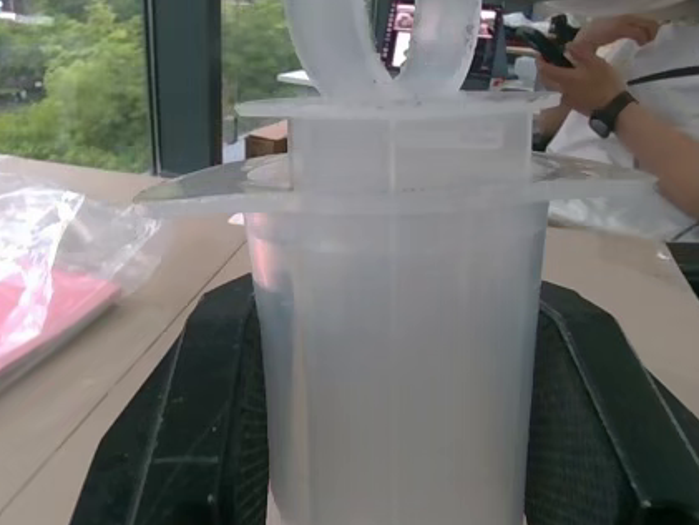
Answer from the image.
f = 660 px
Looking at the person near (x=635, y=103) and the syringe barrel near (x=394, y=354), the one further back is the person.
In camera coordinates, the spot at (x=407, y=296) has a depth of 7.2 centimetres.
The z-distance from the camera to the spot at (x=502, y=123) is 7.1 centimetres.
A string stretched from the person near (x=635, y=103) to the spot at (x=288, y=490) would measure 98.2 centimetres.
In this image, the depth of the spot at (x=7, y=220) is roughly 45.7 centimetres.
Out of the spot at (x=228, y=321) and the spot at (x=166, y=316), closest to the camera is the spot at (x=228, y=321).
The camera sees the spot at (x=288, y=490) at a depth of 8.6 centimetres.
